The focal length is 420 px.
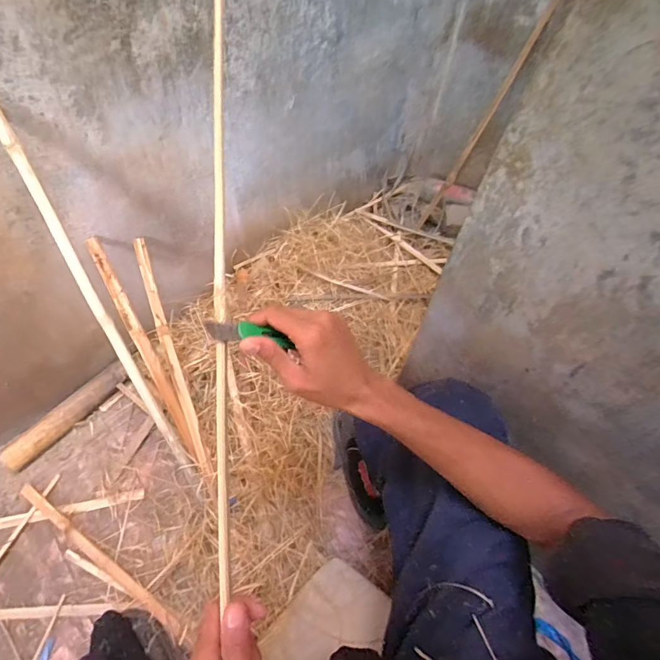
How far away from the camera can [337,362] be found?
1.295 feet

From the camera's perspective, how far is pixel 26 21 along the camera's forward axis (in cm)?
52.3

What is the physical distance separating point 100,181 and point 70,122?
0.123 meters

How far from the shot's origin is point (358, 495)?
3.244ft

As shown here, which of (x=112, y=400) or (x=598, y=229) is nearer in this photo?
(x=598, y=229)

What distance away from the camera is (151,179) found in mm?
821

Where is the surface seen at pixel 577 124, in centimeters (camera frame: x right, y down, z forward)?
(23.2, -19.5, 40.6)

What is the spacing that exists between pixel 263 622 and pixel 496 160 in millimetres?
830

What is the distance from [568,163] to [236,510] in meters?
0.805

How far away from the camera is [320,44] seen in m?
0.920

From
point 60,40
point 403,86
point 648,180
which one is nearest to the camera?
point 648,180

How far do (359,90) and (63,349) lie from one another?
1019 mm

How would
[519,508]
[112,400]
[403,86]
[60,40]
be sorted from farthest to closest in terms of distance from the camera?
[403,86], [112,400], [60,40], [519,508]

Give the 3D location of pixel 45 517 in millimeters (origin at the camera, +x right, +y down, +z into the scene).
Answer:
(-642, 419, 903)

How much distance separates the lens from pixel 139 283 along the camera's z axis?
0.915 metres

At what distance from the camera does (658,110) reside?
1.189 feet

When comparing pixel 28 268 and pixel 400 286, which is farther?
pixel 400 286

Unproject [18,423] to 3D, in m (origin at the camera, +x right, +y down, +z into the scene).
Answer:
(-0.776, 0.230, 0.976)

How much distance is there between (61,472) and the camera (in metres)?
0.966

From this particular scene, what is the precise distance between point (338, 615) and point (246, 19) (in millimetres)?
1087

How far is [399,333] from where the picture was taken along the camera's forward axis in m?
1.130

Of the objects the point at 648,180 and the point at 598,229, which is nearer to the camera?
the point at 648,180

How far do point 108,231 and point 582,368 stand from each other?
34.45 inches
